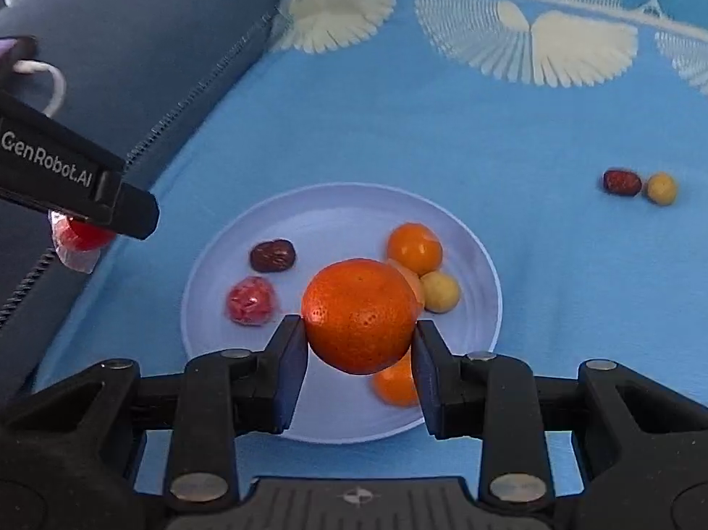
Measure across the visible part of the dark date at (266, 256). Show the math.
Actual size: about 3.3 cm
Endpoints: (249, 258), (296, 254)
Size in the image = sqrt((296 - 249)^2 + (258 - 254)^2) = 47 px
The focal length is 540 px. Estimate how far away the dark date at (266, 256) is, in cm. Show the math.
Depth = focal length * actual size / size in the image = 540 * 3.3 / 47 = 37.9 cm
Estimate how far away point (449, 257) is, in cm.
36.0
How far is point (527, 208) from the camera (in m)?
0.409
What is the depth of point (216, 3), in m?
0.514
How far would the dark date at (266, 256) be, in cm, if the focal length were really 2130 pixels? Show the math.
Depth = focal length * actual size / size in the image = 2130 * 3.3 / 47 = 149.6 cm
